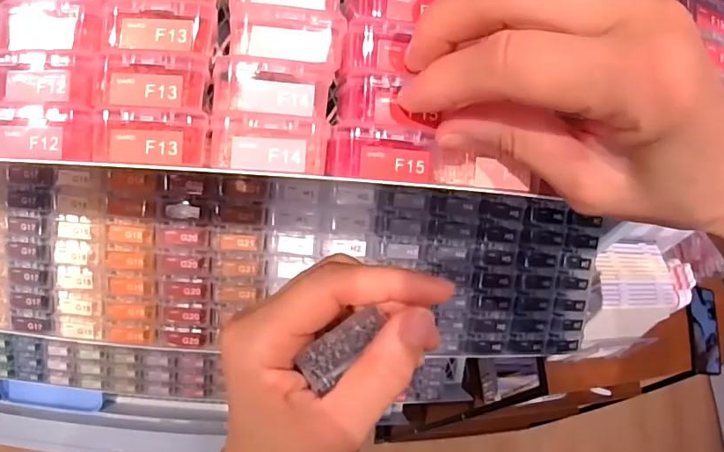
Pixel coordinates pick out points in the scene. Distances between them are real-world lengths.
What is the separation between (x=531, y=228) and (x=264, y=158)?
1.101 feet

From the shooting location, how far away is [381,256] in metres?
0.44

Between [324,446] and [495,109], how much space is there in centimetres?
14.1

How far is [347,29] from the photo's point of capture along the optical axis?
0.645 ft

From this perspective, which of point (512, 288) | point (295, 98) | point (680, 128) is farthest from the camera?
point (512, 288)

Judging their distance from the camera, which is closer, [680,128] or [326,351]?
[680,128]

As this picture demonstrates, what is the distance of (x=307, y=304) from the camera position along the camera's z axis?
205 mm

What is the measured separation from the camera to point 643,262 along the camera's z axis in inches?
25.20

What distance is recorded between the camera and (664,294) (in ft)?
2.06

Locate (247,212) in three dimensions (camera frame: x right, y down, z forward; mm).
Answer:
(-87, -10, 406)

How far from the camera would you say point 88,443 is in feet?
4.05

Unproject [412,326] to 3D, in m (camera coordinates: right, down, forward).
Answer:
(0.019, 0.038, 0.204)

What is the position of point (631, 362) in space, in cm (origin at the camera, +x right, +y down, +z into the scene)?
(42.4, 21.2, 75.2)

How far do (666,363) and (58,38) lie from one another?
0.93m

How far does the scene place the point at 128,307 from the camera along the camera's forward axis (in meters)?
0.39

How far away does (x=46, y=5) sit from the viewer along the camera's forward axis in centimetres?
16.4

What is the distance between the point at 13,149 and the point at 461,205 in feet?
1.15

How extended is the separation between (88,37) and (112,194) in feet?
0.77

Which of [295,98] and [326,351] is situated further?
[326,351]

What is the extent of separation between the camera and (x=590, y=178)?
0.17 metres

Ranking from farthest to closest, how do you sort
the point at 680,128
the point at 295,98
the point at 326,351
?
the point at 326,351
the point at 295,98
the point at 680,128

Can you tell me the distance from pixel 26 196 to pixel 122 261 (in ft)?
0.32
